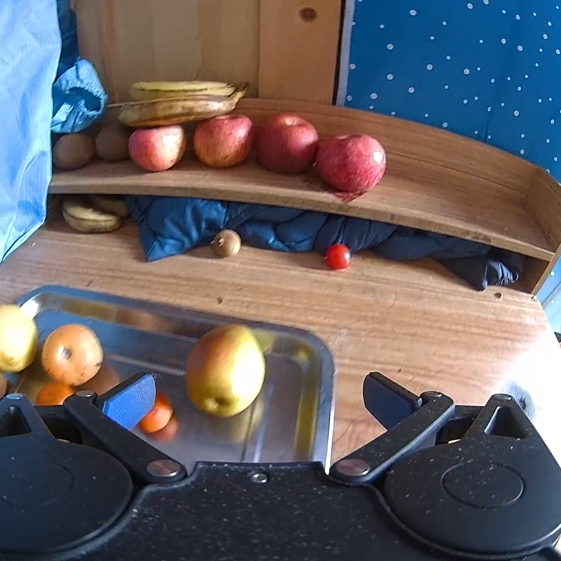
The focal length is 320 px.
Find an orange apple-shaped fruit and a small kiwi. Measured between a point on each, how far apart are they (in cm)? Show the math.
Orange apple-shaped fruit: pixel (71, 354), depth ≈ 20.5 cm
Small kiwi: pixel (227, 243), depth ≈ 32.0 cm
Gap across the image ≈ 14.1 cm
Depth gap = 32.0 - 20.5 = 11.5 cm
Distance = √(gap across the image² + depth gap²) = √(14.1² + 11.5²) = 18.2 cm
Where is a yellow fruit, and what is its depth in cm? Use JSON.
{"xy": [10, 338], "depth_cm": 19.6}
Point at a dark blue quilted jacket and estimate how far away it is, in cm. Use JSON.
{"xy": [298, 233], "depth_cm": 33.3}
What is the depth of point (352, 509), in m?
0.045
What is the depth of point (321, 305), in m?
0.293
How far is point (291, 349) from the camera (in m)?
0.248
